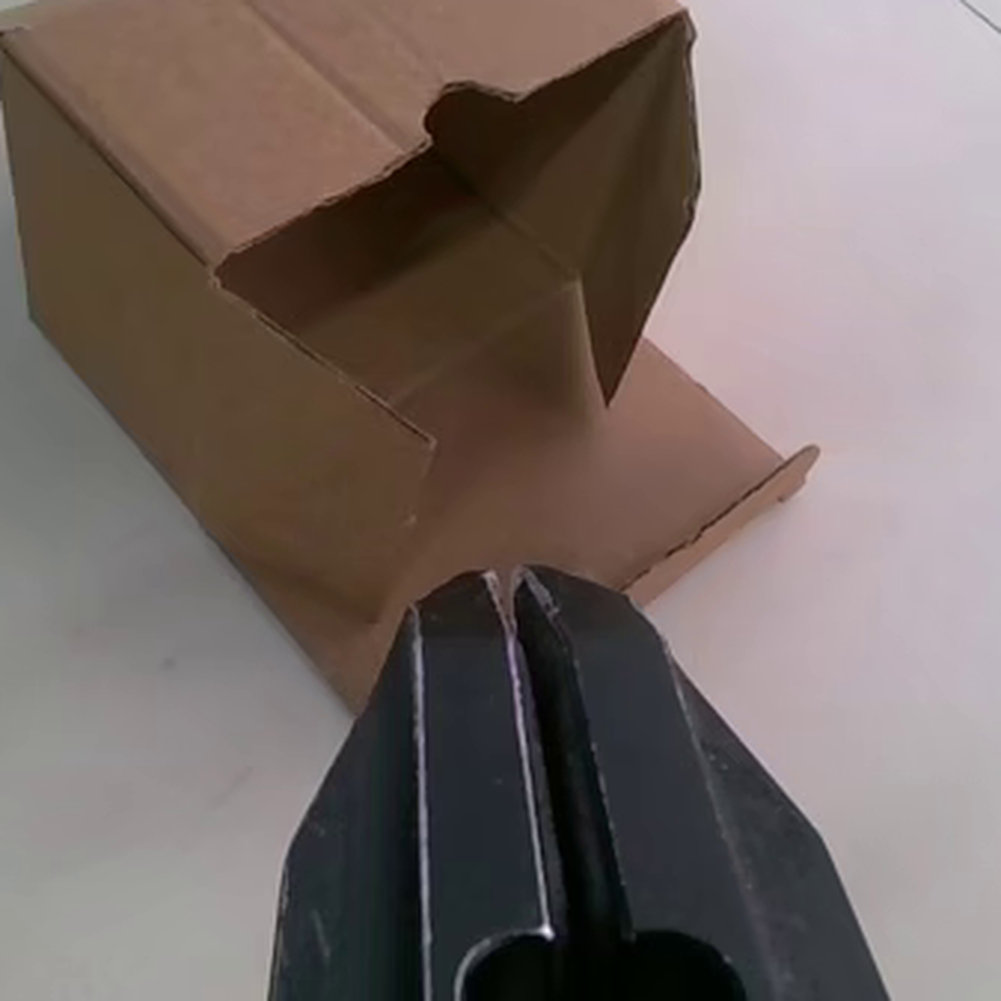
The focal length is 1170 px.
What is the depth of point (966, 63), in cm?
36.5
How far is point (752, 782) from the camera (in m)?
0.069
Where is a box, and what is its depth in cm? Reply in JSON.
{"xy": [354, 155], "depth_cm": 19.8}
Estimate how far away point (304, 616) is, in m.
0.230
